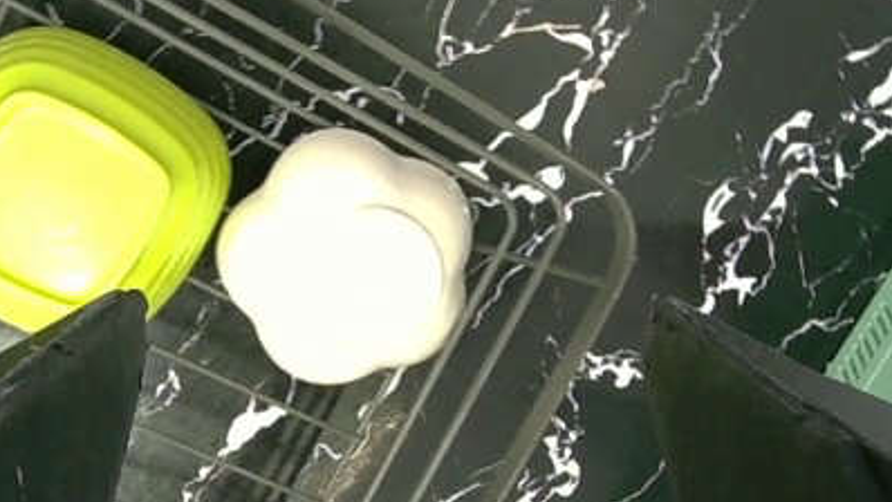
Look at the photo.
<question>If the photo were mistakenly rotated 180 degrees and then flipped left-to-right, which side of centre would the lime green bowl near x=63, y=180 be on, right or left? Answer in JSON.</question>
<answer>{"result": "left"}</answer>
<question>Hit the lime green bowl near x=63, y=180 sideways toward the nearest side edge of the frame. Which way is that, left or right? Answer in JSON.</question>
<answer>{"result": "left"}</answer>
